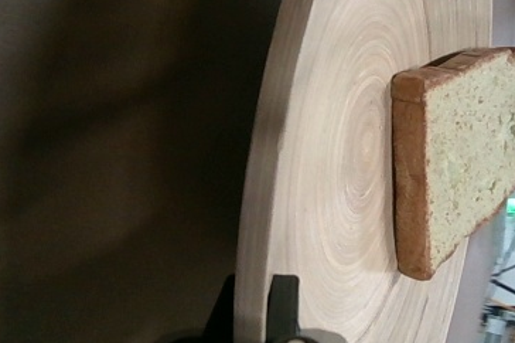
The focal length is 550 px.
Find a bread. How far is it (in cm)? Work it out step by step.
Location: (461, 108)
Endpoints: (459, 53), (464, 237)
Size in pixels = sqrt((464 - 459)^2 + (237 - 53)^2) = 184 px
Real size ≈ 10.8 cm
Distance from the camera = focal length * real size / size in pixels = 550 * 10.8 / 184 = 32.3 cm
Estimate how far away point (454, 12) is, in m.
0.32
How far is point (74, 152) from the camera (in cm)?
14.5
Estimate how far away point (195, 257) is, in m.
0.20
